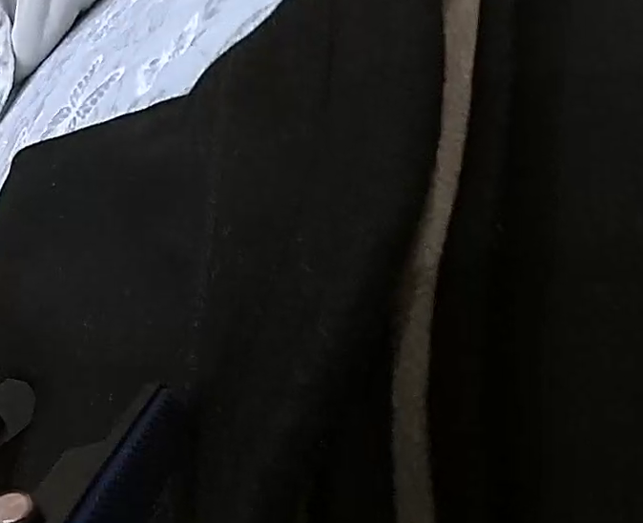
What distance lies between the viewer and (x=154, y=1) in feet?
1.721

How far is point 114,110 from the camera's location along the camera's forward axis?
1.347ft

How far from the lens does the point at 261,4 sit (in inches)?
12.71

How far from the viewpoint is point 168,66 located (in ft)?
1.234

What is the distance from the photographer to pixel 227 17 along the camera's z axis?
35.0cm

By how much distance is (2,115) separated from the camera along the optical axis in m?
0.810

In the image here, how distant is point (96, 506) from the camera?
3.20 inches
